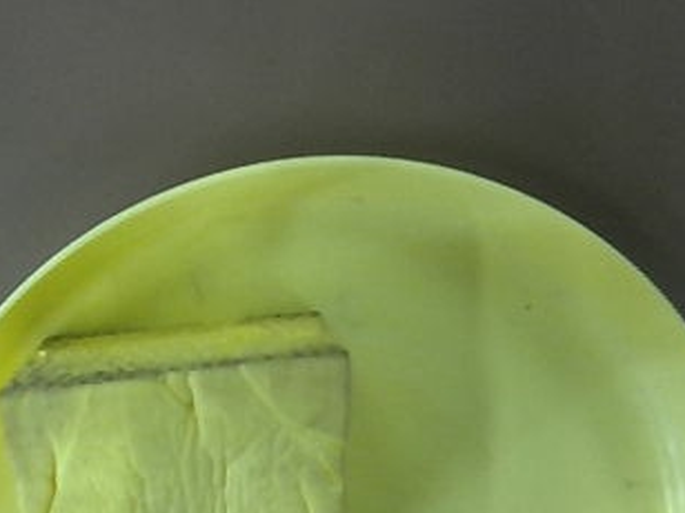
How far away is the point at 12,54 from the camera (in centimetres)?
21.1

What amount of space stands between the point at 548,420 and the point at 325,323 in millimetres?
55

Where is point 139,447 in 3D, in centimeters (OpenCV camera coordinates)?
(-3.7, 3.5, 18.2)

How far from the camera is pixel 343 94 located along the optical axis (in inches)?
8.73

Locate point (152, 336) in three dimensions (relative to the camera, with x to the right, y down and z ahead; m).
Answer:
(-0.039, 0.016, 0.209)

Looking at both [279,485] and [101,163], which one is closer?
[279,485]

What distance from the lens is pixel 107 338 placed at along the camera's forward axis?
0.684 feet

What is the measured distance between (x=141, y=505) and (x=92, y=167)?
0.243 ft

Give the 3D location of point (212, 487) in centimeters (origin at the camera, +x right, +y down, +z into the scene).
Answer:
(-2.4, 4.2, 18.4)

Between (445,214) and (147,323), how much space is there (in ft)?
0.216

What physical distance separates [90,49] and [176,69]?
0.018 meters

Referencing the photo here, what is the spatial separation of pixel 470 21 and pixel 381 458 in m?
0.096

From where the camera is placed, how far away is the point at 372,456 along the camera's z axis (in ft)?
0.743

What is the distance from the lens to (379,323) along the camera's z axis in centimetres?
22.3

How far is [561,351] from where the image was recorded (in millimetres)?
226

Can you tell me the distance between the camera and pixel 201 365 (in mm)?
184

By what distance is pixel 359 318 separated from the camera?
222 mm

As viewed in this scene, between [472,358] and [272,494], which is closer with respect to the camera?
[272,494]

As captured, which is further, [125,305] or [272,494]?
[125,305]

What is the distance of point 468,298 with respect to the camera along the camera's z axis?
0.733 ft
